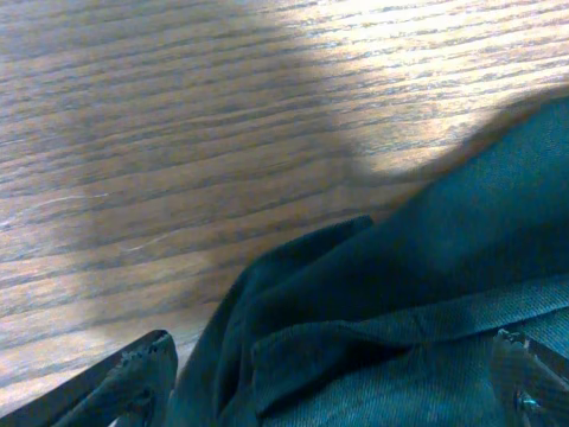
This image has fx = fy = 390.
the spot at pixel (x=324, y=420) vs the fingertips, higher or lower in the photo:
lower
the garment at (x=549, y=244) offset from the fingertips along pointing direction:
6.0 centimetres
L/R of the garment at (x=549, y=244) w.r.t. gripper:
right
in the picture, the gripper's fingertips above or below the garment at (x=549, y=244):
below
